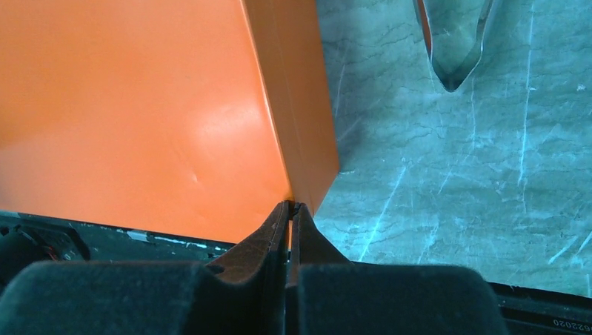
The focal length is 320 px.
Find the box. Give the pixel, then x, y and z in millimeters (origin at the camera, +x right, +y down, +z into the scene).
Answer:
[132, 102], at (-85, -34, 169)

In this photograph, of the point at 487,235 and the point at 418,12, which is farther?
the point at 487,235

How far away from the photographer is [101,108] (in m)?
0.180

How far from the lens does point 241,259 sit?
8.1cm

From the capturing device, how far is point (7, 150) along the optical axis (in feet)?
0.772

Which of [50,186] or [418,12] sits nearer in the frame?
[418,12]

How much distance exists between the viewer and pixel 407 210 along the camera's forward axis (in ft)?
0.679

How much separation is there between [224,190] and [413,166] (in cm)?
11.0

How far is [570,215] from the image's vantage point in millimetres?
168

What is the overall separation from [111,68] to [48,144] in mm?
89

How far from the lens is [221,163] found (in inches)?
6.31

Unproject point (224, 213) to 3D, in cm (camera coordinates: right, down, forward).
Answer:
(-3.9, 2.5, 17.4)

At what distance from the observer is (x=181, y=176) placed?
17.5 centimetres

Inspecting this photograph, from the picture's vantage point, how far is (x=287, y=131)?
148 mm

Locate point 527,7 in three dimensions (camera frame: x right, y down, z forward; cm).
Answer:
(9.8, -6.8, 13.2)

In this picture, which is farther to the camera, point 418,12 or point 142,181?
point 142,181

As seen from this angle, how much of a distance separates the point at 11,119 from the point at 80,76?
0.280ft

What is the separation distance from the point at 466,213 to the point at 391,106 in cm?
8.1
